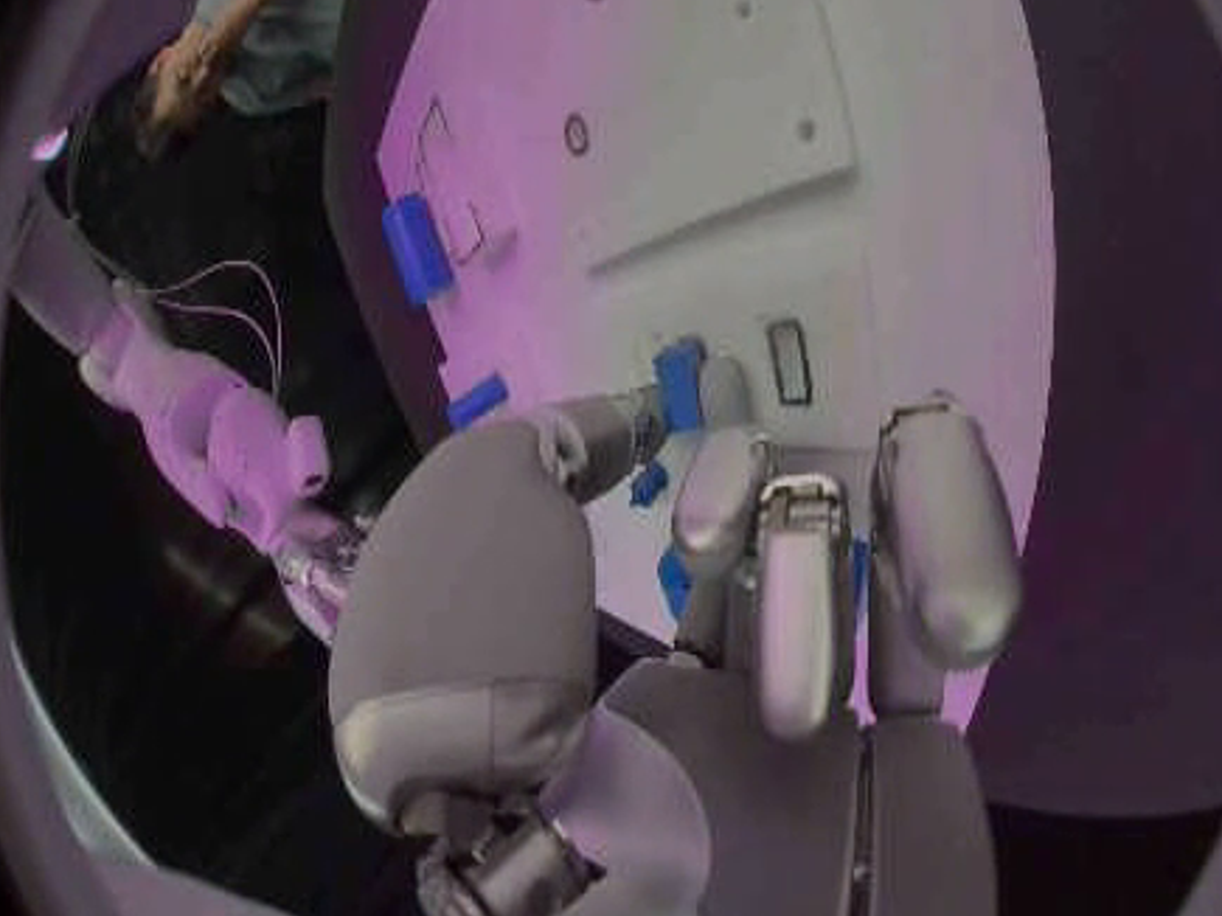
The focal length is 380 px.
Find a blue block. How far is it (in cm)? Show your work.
Pixel: (411, 231)
Opposite edges: (399, 198), (434, 296)
Span in the image = sqrt((434 - 399)^2 + (296 - 198)^2) = 104 px
True span ≈ 6.0 cm
Distance from the camera = focal length * true span / span in the image = 380 * 6.0 / 104 = 21.9 cm
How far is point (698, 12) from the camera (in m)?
0.082
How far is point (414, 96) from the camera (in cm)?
18.0
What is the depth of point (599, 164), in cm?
12.5
